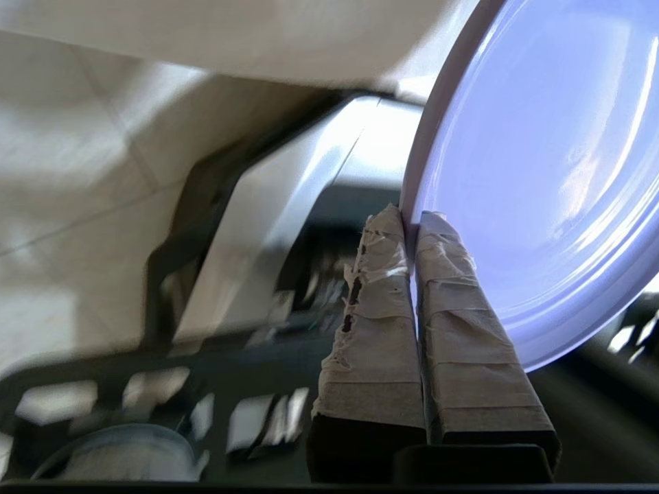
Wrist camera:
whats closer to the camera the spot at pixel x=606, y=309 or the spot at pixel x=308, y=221 spot at pixel x=606, y=309
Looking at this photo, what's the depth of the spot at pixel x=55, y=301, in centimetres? 70.0
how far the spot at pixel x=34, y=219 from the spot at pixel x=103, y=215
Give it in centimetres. 8.4
